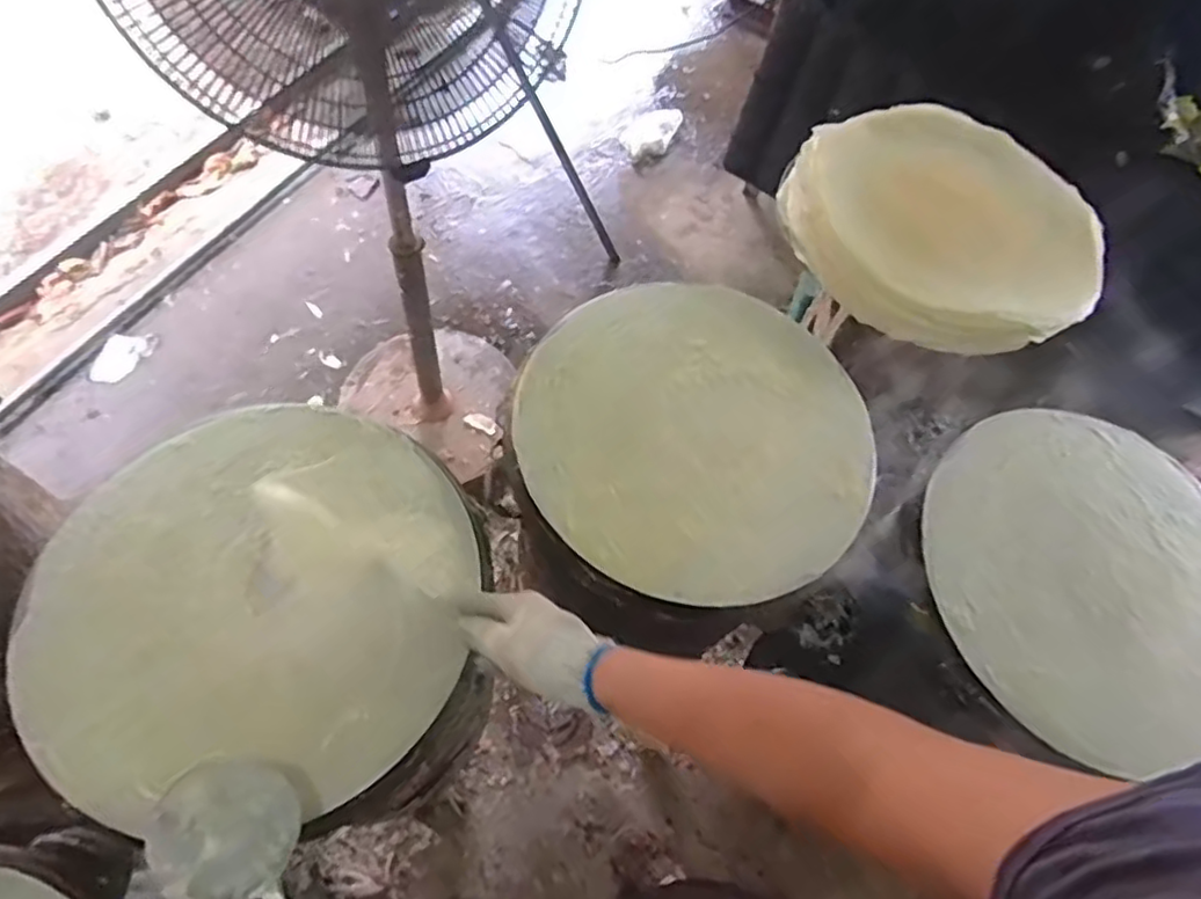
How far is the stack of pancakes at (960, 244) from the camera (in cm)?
89.6
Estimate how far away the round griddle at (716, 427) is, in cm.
76.4
